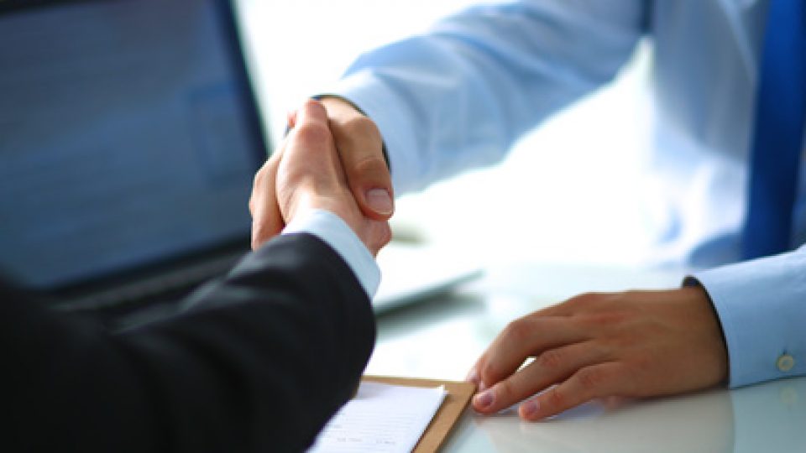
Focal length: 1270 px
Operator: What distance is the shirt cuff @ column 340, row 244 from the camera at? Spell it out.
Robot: ninety-two centimetres
